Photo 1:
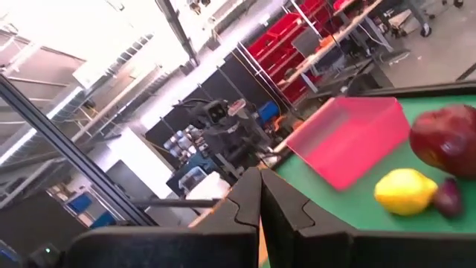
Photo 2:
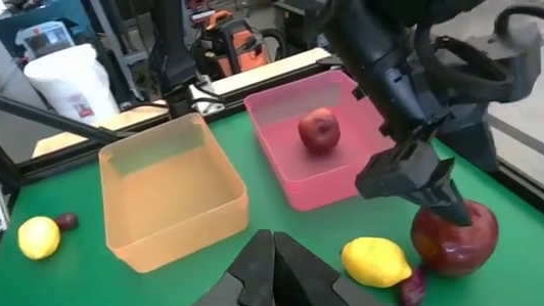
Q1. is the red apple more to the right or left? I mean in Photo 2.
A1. right

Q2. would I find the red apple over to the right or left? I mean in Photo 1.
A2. right

